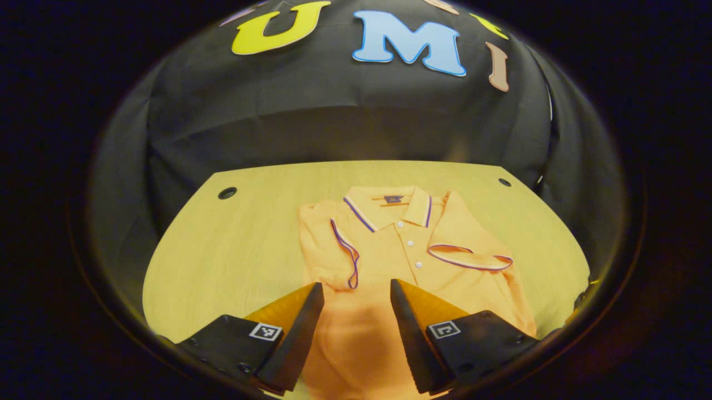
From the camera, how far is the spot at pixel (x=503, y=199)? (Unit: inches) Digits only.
15.1
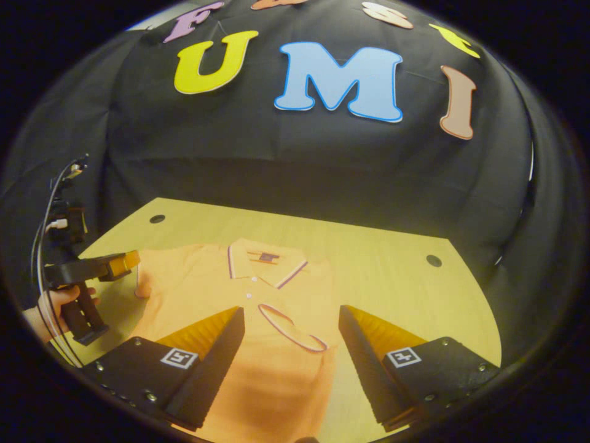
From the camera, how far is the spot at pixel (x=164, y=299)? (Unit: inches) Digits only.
10.4
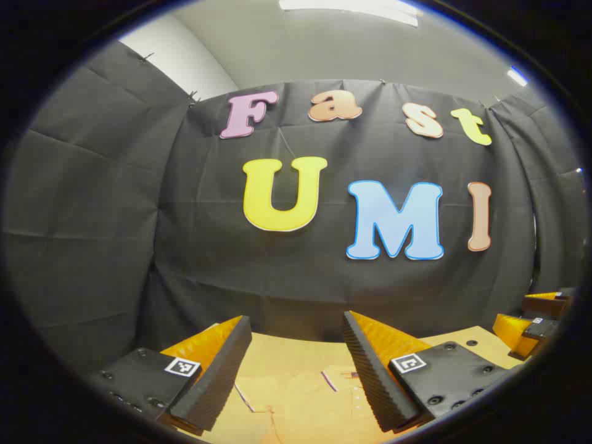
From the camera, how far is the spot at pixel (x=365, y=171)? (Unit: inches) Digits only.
28.3
